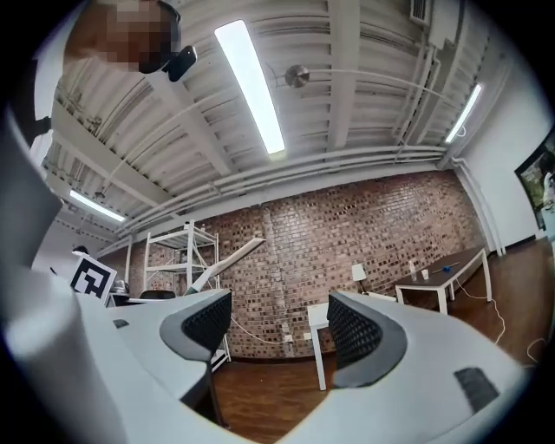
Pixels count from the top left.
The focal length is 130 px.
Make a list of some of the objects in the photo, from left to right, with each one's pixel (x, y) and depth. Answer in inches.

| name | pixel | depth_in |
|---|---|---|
| white shelving rack | [171, 269] | 54.8 |
| small white table | [316, 313] | 45.1 |
| white table lamp | [359, 274] | 50.5 |

